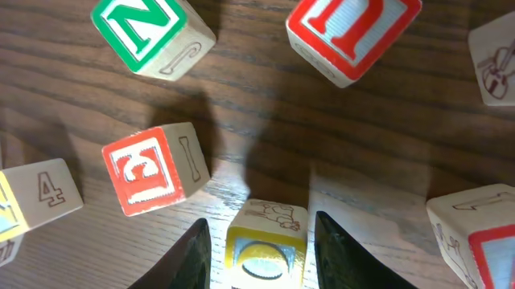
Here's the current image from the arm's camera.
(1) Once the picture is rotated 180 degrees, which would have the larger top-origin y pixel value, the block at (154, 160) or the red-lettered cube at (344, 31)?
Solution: the red-lettered cube
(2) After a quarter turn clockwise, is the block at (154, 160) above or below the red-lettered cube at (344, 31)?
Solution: above
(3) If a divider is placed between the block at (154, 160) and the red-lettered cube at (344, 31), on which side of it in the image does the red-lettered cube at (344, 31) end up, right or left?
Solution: right
